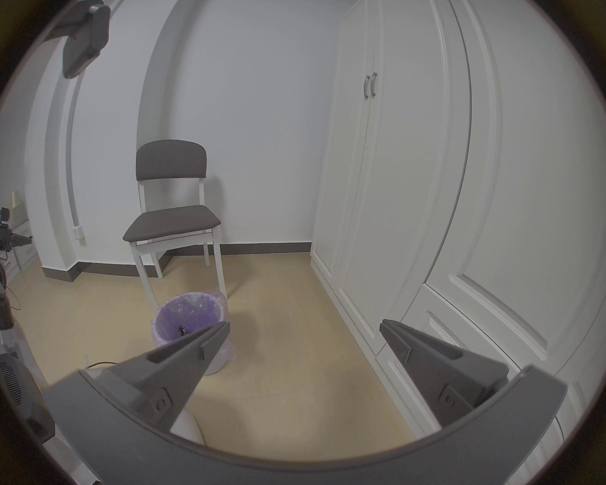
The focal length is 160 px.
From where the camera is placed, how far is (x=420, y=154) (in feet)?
1.107

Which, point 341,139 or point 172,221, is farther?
point 341,139

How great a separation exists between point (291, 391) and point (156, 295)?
84.4cm

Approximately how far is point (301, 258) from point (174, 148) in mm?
1109

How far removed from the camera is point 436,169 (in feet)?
0.989

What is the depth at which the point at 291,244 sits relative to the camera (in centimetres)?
133.0

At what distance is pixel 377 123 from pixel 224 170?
91.6 centimetres

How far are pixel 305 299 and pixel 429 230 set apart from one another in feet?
2.326

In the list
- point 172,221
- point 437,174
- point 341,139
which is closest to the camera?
point 437,174

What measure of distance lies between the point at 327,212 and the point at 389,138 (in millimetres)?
508

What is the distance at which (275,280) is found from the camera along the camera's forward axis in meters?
1.006

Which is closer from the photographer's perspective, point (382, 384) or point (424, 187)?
point (424, 187)

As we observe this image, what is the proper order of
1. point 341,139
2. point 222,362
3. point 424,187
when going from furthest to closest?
1. point 341,139
2. point 222,362
3. point 424,187

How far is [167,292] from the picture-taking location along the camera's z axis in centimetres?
73.5

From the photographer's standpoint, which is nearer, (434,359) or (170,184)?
(434,359)

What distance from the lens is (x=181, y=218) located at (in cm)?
59.7

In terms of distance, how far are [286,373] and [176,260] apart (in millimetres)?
1066

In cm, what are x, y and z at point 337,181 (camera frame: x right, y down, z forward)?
(17.4, -30.7, 76.7)

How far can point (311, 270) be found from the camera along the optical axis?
1157mm

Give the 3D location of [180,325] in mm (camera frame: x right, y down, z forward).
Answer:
(-419, 278, 441)

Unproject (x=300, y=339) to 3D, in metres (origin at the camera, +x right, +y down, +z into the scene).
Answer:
(-0.007, 0.415, 0.649)

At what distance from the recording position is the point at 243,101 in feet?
2.586

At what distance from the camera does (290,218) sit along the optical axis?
1.233m
